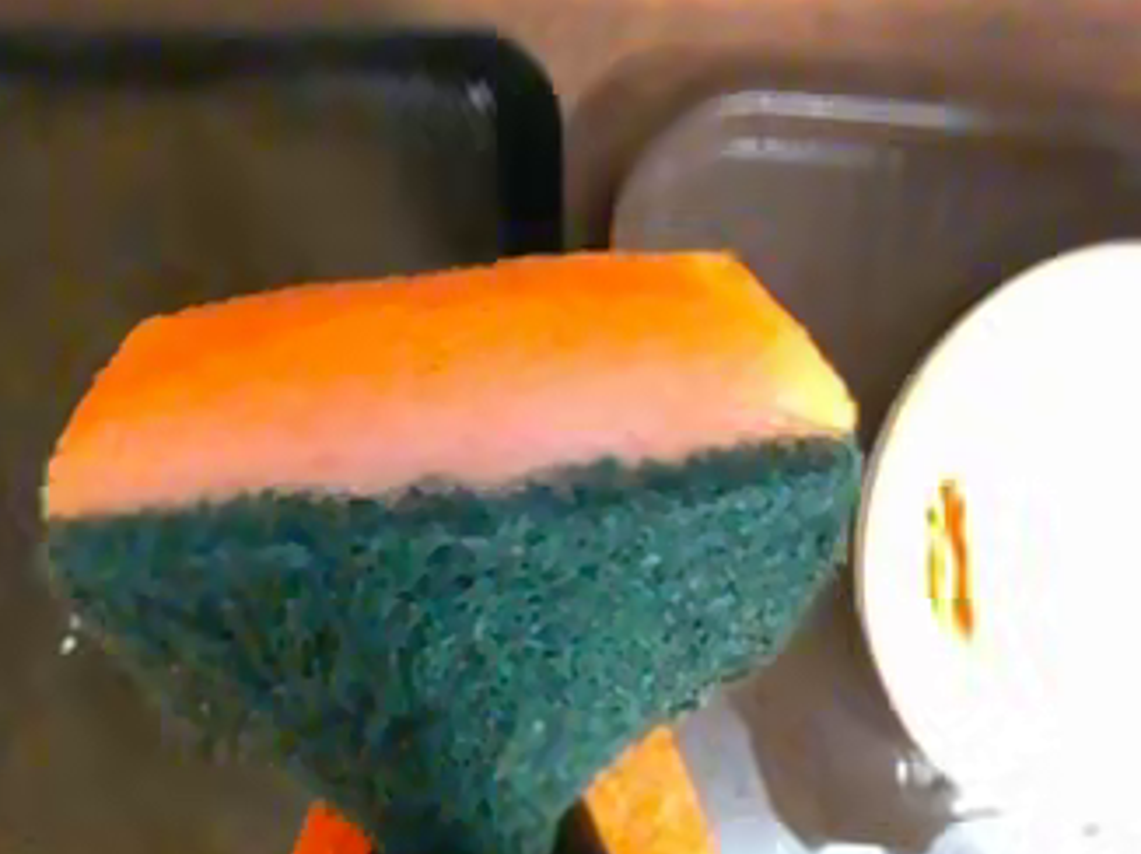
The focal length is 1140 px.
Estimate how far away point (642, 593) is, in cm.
6.9
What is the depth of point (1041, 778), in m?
0.39
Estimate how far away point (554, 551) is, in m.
0.07
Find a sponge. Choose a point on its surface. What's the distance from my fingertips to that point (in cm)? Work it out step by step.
Where the fingertips would meet: at (489, 850), depth: about 9.5 cm
Sponge: at (453, 498), depth: about 6.6 cm
Ahead = object depth - fingertip depth = 6.6 - 9.5 = -2.9 cm
Right of the fingertips: about -0.2 cm
Down from the fingertips: about -3.1 cm
Total distance = sqrt(ahead^2 + right^2 + down^2) = sqrt((-2.9)^2 + (-0.2)^2 + (-3.1)^2) = 4.2 cm
